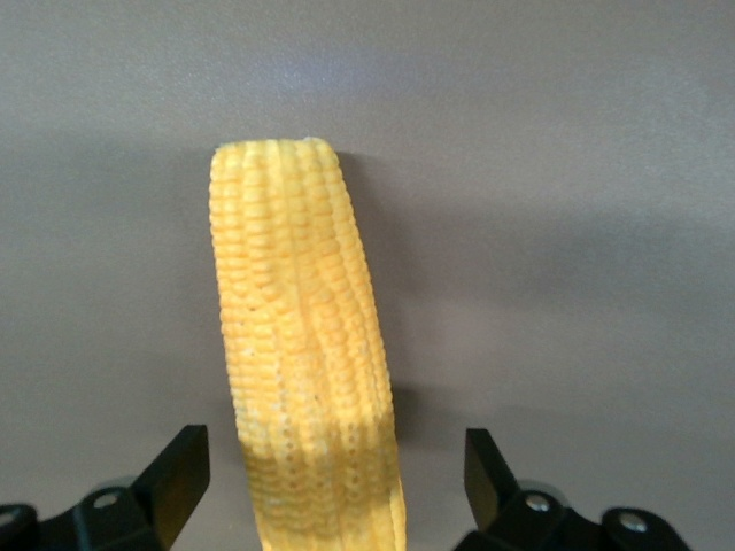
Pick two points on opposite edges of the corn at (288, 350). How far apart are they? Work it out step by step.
True size ≈ 4.4 cm
Edges: (226, 359), (381, 338)
Size in pixels = √((381 − 226)² + (359 − 338)²) = 156 px
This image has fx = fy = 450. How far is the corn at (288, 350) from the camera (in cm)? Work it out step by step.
Depth = focal length × true size / size in pixels = 450 × 4.4 / 156 = 12.7 cm
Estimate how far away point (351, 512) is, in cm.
12.9
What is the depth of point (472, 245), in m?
0.153
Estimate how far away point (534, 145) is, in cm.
14.5
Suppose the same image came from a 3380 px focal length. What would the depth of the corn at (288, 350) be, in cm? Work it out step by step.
Depth = focal length × true size / size in pixels = 3380 × 4.4 / 156 = 95.3 cm
